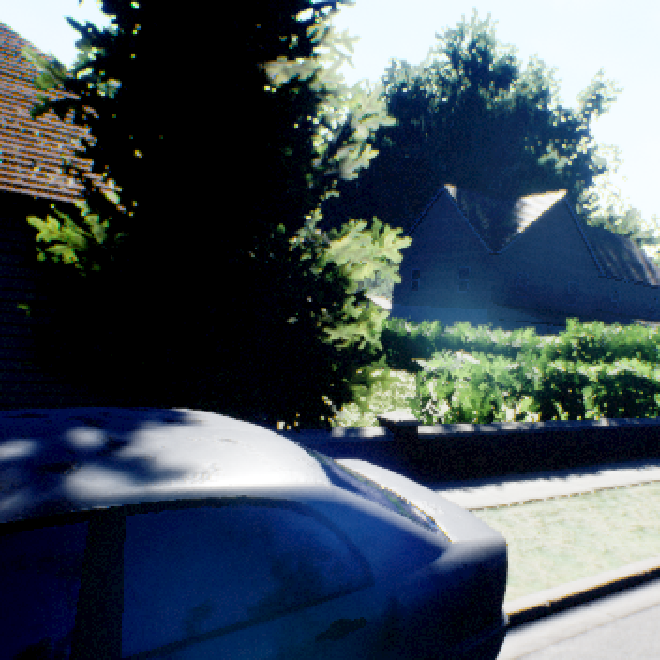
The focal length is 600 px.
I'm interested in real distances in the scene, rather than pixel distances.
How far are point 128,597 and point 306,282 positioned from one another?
16.3 ft

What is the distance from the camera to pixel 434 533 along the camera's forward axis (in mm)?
2891

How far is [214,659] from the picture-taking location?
210 cm

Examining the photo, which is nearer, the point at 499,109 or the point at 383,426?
the point at 383,426

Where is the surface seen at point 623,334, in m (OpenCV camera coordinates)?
(10.17, 0.13, 19.66)

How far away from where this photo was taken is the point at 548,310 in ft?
125

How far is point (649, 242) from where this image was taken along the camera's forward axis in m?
53.7

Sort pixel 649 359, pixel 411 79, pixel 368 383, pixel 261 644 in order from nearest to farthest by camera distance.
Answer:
pixel 261 644 → pixel 368 383 → pixel 649 359 → pixel 411 79

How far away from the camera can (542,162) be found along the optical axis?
47.1 metres

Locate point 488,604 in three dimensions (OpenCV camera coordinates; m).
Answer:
(0.84, 1.45, 2.93)

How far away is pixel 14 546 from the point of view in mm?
1961

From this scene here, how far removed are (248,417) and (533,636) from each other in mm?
5370

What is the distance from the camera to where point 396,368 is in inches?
1160

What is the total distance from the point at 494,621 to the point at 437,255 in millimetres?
38386

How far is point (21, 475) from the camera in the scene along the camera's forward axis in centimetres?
222

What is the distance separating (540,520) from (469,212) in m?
33.3

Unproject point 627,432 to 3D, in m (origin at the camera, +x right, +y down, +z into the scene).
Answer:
(5.69, 1.93, 10.62)

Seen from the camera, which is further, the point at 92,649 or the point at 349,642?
the point at 349,642

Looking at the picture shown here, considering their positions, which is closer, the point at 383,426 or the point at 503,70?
the point at 383,426

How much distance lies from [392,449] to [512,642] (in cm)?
390

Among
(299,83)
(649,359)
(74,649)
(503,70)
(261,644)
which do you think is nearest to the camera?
(74,649)

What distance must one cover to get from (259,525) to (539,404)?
10.1m

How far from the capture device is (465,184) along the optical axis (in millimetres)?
52402
